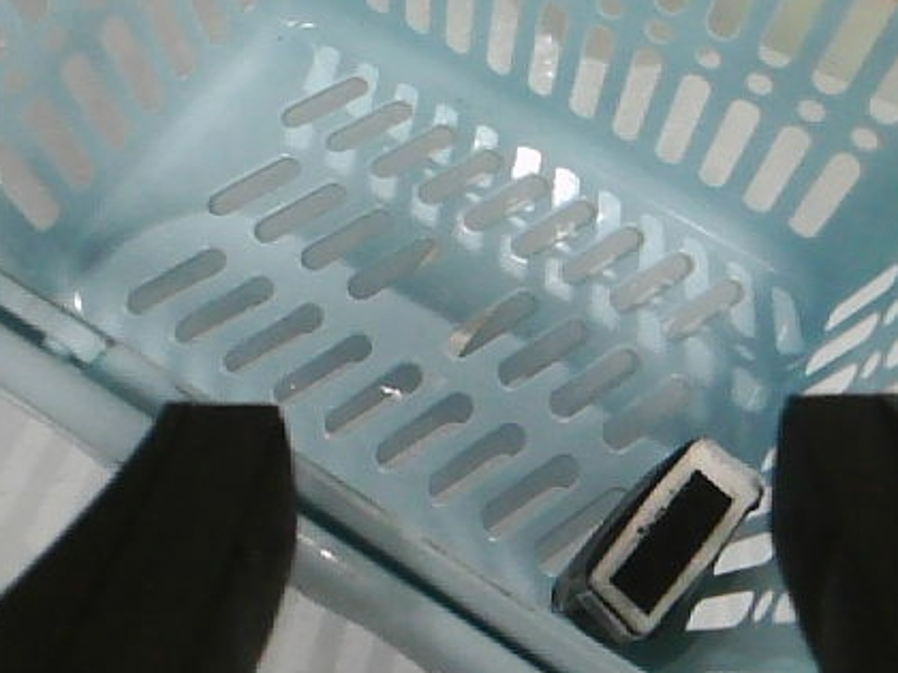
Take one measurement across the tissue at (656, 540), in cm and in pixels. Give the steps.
Actual span: about 2.9 cm
Endpoints: (616, 508), (699, 575)
Apparent span = sqrt((699 - 616)^2 + (575 - 508)^2) = 107 px
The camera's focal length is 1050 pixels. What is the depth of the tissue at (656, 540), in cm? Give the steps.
Distance = focal length * actual span / apparent span = 1050 * 2.9 / 107 = 28.5 cm
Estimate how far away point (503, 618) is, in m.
0.185
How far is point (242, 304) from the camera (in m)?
0.394
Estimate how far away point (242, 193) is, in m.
0.413
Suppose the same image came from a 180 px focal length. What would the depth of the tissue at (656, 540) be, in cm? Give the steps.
Distance = focal length * actual span / apparent span = 180 * 2.9 / 107 = 4.9 cm
